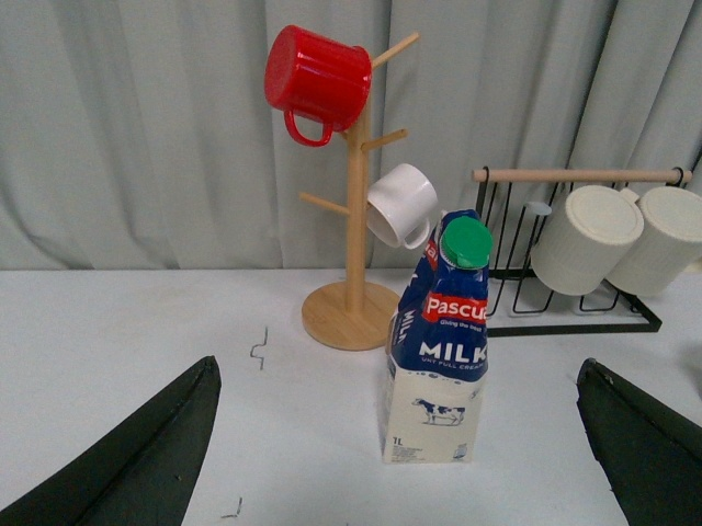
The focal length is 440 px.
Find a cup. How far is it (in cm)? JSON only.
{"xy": [403, 199], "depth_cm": 45.2}
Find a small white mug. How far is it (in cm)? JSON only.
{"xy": [588, 235], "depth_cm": 40.6}
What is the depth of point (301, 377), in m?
0.442
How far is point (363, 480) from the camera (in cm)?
34.8
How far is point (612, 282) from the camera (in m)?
0.473
